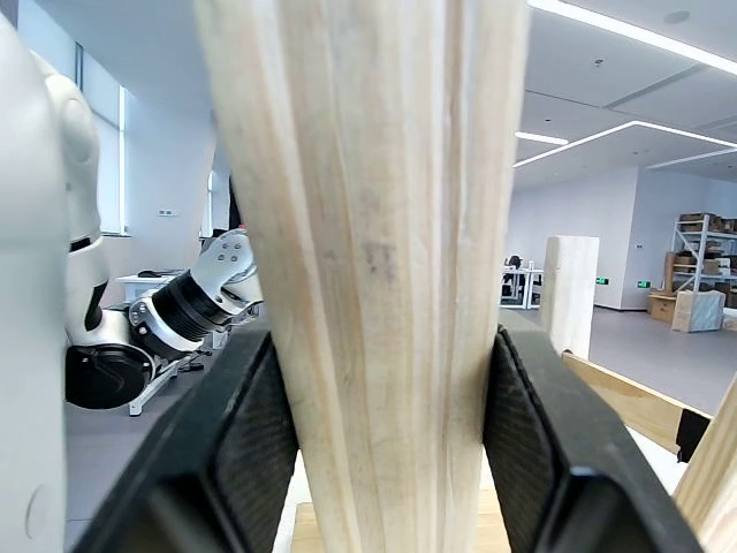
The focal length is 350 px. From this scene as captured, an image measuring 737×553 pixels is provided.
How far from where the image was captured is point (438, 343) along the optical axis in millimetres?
68

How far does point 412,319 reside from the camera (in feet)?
0.215

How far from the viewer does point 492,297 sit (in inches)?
2.63

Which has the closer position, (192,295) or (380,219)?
(380,219)

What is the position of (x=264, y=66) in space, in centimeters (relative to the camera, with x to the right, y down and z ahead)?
(-1.9, -3.5, 5.4)

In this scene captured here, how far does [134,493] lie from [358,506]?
0.174 feet

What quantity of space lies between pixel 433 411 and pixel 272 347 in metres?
0.036

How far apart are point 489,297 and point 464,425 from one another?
0.098ft

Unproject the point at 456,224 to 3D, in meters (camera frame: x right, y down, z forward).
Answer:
(0.013, -0.012, 0.061)

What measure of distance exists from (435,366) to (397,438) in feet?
0.065

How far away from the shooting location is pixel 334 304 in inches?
2.52

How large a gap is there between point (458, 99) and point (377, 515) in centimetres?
9.2

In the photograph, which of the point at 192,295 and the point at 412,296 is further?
the point at 192,295

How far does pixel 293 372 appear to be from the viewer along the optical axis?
70mm

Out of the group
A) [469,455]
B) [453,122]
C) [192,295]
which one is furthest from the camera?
[192,295]

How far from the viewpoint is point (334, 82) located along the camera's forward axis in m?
0.055

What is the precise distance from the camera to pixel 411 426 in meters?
0.075

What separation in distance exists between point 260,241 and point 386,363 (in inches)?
1.29

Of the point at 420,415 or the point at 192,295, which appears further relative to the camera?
the point at 192,295

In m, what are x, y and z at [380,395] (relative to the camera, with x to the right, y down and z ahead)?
(-0.001, 0.021, 0.072)

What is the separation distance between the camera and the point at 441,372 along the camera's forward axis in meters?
0.071

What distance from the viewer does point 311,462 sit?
8.1 cm

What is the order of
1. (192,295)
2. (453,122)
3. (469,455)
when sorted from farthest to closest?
(192,295)
(469,455)
(453,122)
